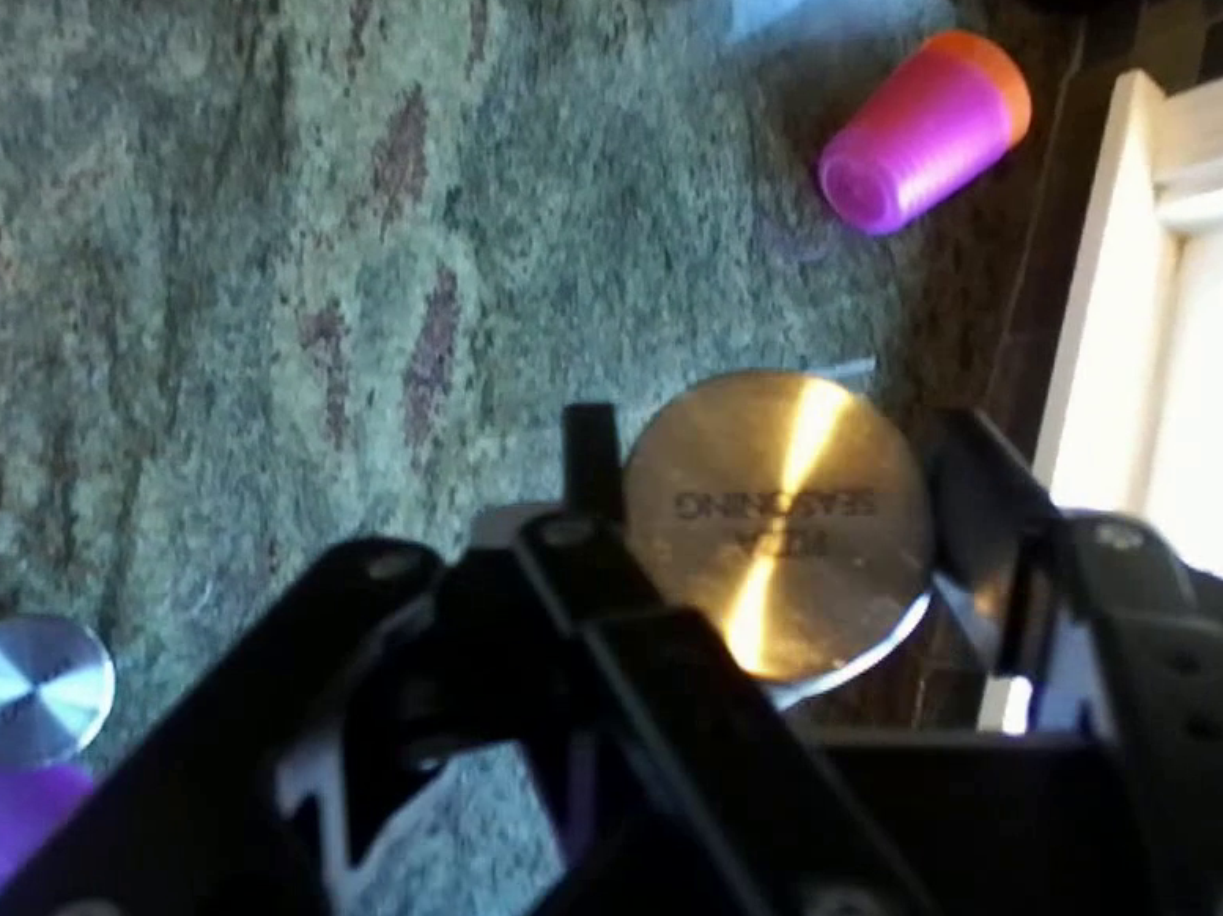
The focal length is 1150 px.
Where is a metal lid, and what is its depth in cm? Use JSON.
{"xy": [773, 477], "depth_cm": 15.5}
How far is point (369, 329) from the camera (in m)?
0.503
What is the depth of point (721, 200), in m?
0.607
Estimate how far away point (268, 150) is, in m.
0.493
